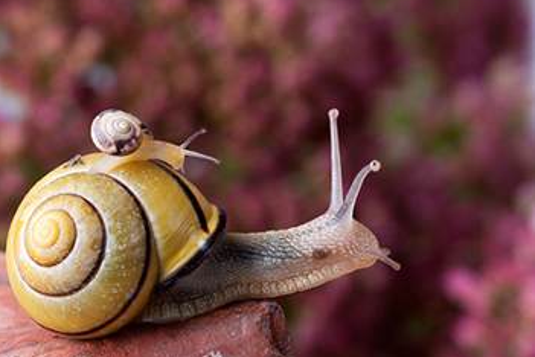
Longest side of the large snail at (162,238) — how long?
It measures roughly 3.7 centimetres.
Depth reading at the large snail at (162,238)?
19.2 centimetres or so.
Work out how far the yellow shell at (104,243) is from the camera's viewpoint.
Its depth is about 19.0 centimetres.
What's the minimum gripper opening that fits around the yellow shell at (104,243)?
That'd be about 2.1 centimetres.
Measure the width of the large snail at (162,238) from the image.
Just about 2.0 centimetres.
